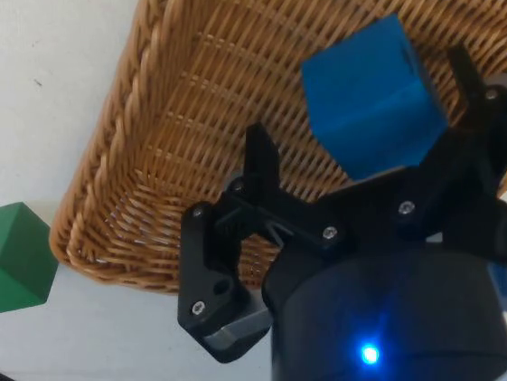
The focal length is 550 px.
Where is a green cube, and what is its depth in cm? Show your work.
Position in the image: (29, 263)
Opposite edges: (28, 208), (28, 306)
Span in the image = 306 - 208 = 98 px
Actual span ≈ 6.4 cm
Distance from the camera = focal length · actual span / span in the image = 550 · 6.4 / 98 = 35.9 cm
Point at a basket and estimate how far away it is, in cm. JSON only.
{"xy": [230, 18], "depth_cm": 25.5}
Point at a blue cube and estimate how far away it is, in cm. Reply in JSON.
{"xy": [376, 113], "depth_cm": 22.3}
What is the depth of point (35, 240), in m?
0.369
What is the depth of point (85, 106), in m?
0.307
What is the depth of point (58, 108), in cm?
30.8
